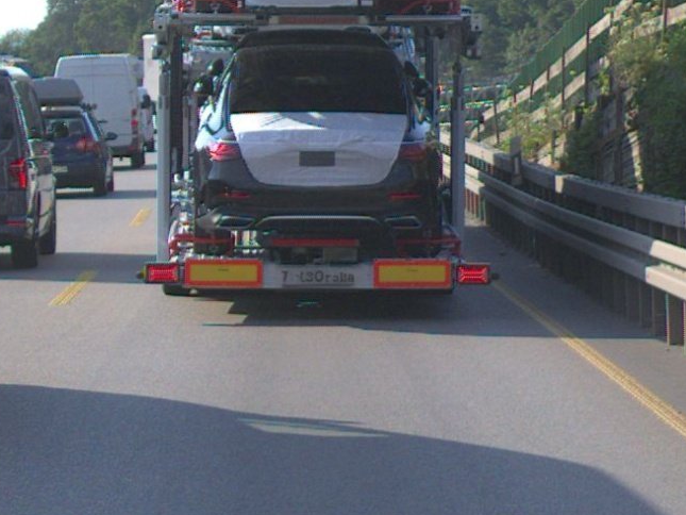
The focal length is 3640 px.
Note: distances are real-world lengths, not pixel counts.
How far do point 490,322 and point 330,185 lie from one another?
1.53 metres

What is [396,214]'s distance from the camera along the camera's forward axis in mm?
25996

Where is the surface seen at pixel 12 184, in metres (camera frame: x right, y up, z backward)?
(-3.14, 0.69, -34.62)

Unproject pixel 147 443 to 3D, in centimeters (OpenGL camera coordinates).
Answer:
(-91, -85, -1690)

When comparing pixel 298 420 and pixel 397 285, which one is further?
pixel 397 285

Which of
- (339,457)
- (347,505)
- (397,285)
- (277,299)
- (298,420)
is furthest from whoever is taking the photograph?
(277,299)

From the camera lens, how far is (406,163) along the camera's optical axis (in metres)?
26.0

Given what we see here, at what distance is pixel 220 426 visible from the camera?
1758 centimetres

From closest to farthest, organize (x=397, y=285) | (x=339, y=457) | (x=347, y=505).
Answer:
(x=347, y=505), (x=339, y=457), (x=397, y=285)

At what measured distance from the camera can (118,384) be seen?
20418mm

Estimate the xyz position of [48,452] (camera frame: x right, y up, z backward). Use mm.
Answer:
(-1322, -869, -16374)

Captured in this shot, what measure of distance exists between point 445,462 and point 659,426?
1.96 meters

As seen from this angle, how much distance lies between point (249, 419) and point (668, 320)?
28.7 ft

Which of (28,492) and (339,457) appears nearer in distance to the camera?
(28,492)

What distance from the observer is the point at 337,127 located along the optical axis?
85.3 feet

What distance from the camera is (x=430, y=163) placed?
26.2 meters

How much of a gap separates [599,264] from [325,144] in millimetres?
7466

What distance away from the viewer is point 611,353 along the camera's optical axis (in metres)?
22.8

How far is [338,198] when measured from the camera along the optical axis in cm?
2785

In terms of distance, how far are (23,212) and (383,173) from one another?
30.2 feet

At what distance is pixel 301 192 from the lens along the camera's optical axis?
26.0m

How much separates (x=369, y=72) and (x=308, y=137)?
1453 millimetres
